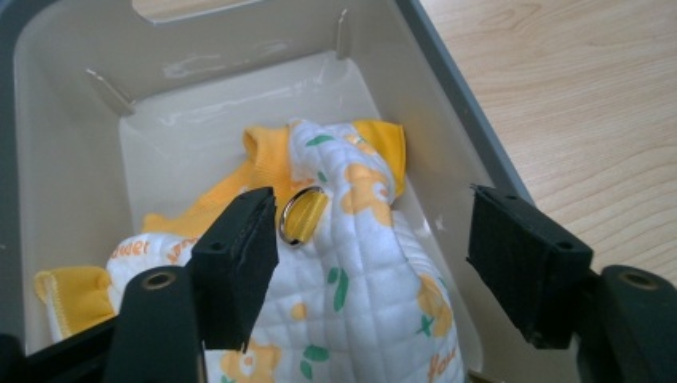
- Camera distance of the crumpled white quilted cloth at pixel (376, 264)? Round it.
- Around 4 inches.
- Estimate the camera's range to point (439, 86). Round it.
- 6 inches.
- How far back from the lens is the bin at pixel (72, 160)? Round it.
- It's 7 inches away.
